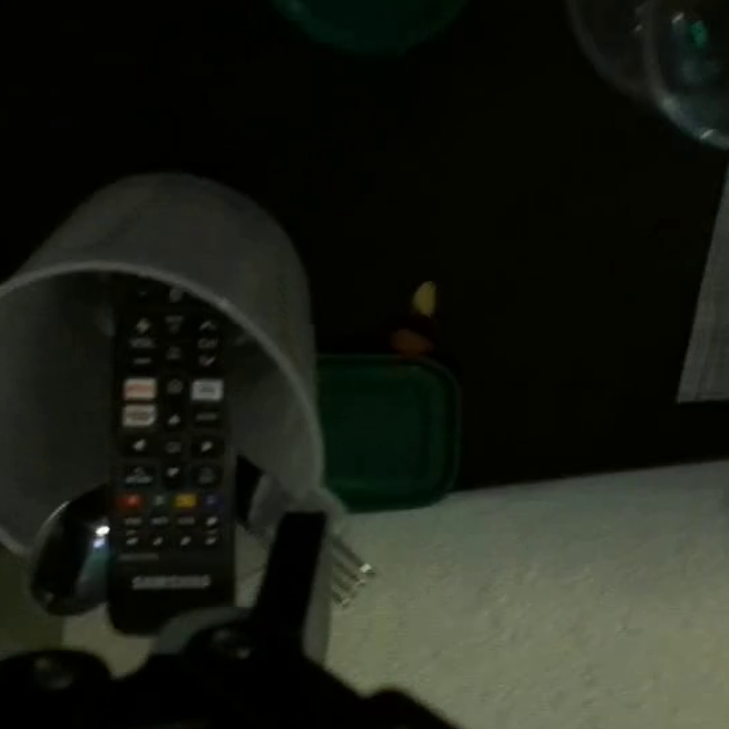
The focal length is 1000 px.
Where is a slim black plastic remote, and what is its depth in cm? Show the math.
Location: (171, 574)
Edge pixels: (115, 455), (232, 457)
Size in pixels = sqrt((232 - 115)**2 + (457 - 455)**2) = 117 px
Real size ~ 4.0 cm
Depth = focal length * real size / size in pixels = 1000 * 4.0 / 117 = 34.2 cm
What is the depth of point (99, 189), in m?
0.394
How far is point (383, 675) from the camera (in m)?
0.408
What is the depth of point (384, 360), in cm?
44.2
